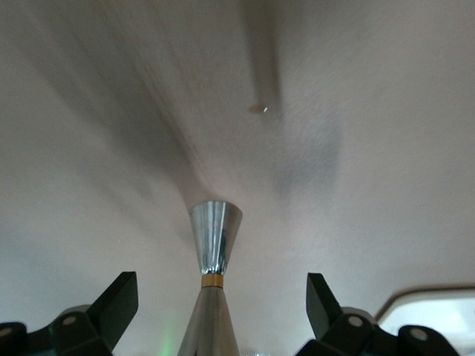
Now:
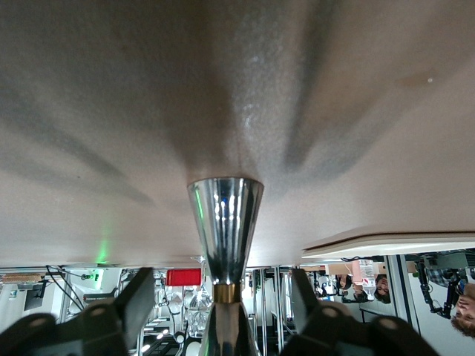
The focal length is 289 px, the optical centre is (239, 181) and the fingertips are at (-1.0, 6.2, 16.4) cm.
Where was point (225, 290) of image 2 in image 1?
[209, 278]
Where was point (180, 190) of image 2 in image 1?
[187, 220]
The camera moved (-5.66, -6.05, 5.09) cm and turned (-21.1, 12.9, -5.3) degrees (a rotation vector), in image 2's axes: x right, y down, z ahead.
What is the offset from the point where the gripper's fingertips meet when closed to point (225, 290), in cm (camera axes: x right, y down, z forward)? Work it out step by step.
Match in image 1: (209, 278)
Lens distortion: small
With the camera's turn undone = (209, 278) rotated by (21.1, -12.9, 5.3) degrees = (139, 164)
Parallax in y = 164 - 290 = -126 px
Pixels from centre = 164 - 181 = -17 px
Depth = (focal length × move down - pixels from centre × move ahead) / parallax = (289 × (-6.05) - (-17) × 5.09) / (-126) = (-1748.45 - (-86.53)) / (-126) = -1661.92 / (-126) = 13.2 cm
Right of the camera = (x - centre x) × depth / focal length = (225 - 239) × 13.2 / 289 = -0.6 cm
Down from the camera = (y - centre y) × depth / focal length = (290 - 181) × 13.2 / 289 = 5.0 cm
Offset = (right, down, depth) - fingertips = (-0.6, 5.0, 13.2) - (-1.0, 6.2, 16.4) = (0.4, -1.2, -3.2) cm
Between the fingers? maybe
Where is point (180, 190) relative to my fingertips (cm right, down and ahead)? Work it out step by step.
Match in image 1: (187, 220)
Lens distortion: small
With the camera's turn undone = (187, 220) rotated by (21.1, -12.9, 5.3) degrees = (114, 102)
Parallax in y = 102 - 190 = -88 px
Pixels from centre = 102 - 181 = -79 px
Depth = (focal length × move down - pixels from centre × move ahead) / parallax = (289 × (-6.05) - (-79) × 5.09) / (-88) = (-1748.45 - (-402.11)) / (-88) = -1346.34 / (-88) = 15.3 cm
Right of the camera = (x - centre x) × depth / focal length = (180 - 239) × 15.3 / 289 = -3.1 cm
Down from the camera = (y - centre y) × depth / focal length = (190 - 181) × 15.3 / 289 = 0.5 cm
Offset = (right, down, depth) - fingertips = (-3.1, 0.5, 15.3) - (-1.0, 6.2, 16.4) = (-2.1, -5.7, -1.1) cm
Between the fingers? no
